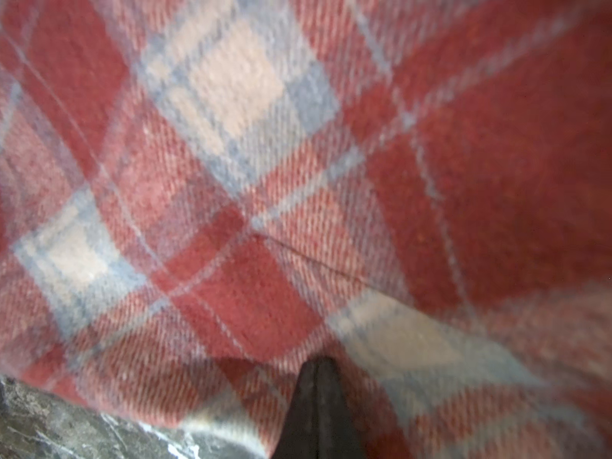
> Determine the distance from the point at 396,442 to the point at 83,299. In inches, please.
5.5
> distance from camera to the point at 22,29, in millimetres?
87
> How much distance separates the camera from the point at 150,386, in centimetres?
11.7
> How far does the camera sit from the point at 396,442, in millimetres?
83
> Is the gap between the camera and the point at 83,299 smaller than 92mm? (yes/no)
No
